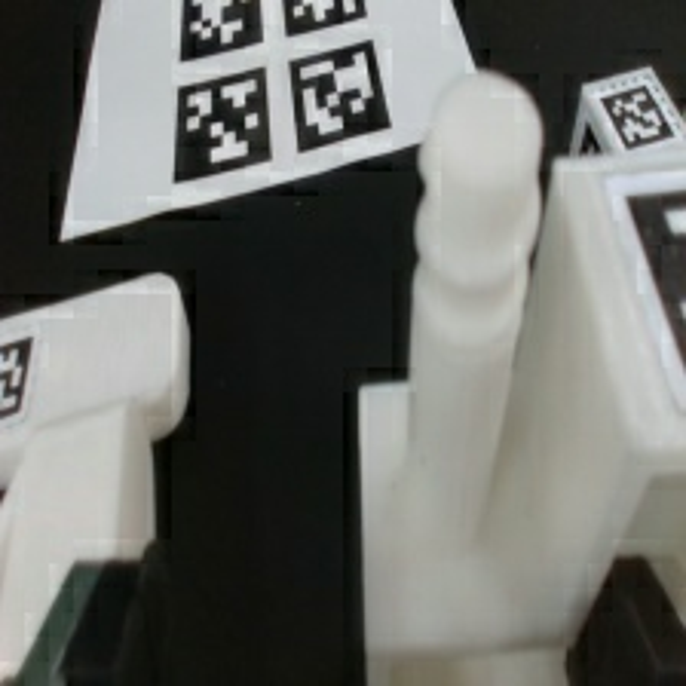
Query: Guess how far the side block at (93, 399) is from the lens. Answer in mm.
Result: 162 mm
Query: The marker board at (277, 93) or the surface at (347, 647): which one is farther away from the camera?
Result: The marker board at (277, 93)
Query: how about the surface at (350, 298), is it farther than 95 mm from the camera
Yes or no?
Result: Yes
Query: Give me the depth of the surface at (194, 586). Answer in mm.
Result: 158 mm
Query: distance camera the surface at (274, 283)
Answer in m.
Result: 0.208 m
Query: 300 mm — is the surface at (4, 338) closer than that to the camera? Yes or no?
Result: Yes
